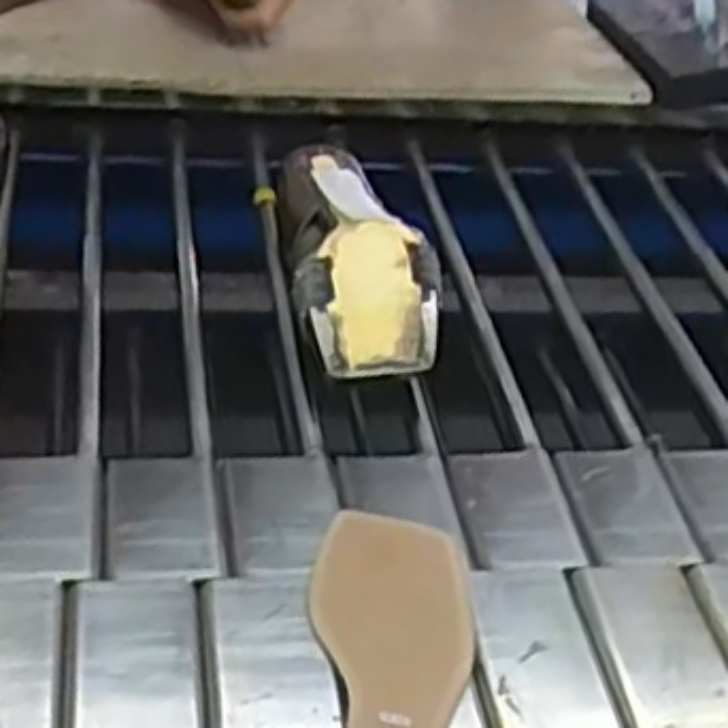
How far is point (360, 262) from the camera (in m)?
0.772
